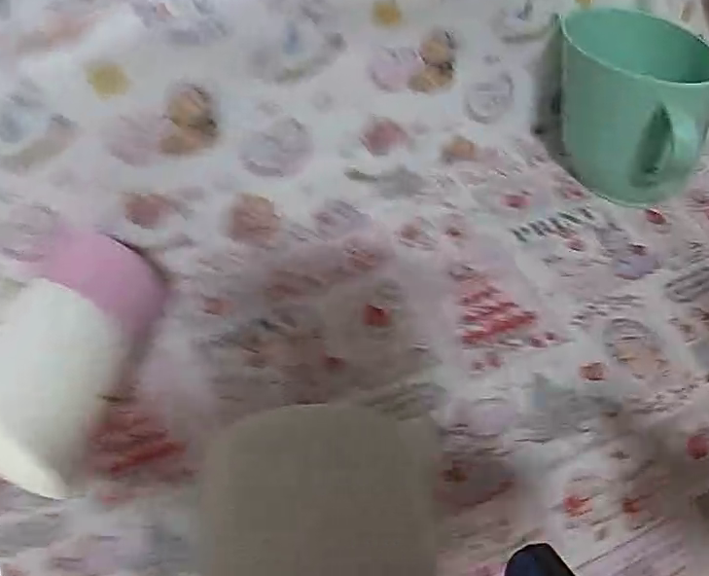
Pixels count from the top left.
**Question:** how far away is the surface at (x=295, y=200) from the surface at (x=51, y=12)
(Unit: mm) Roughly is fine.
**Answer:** 166 mm

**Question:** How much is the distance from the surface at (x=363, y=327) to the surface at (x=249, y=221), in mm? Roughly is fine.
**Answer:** 92 mm

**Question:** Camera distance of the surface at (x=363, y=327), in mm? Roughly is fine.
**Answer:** 282 mm

